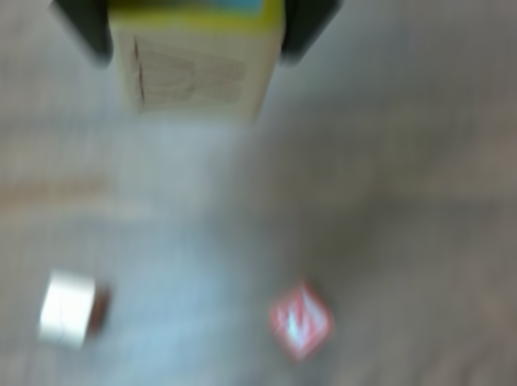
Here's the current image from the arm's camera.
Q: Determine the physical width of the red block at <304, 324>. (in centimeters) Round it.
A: 3 cm
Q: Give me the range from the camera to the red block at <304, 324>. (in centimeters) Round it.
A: 27 cm
